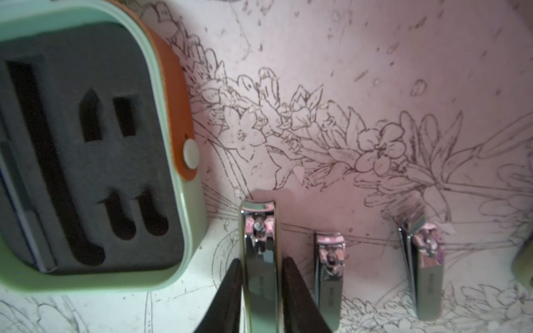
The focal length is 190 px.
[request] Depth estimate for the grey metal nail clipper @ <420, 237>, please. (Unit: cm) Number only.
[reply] 7.8
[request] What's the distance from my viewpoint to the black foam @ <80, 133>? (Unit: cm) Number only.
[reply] 7.5
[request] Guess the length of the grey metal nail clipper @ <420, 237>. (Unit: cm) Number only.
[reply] 5.3
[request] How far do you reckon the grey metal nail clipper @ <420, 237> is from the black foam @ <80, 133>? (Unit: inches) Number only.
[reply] 5.7
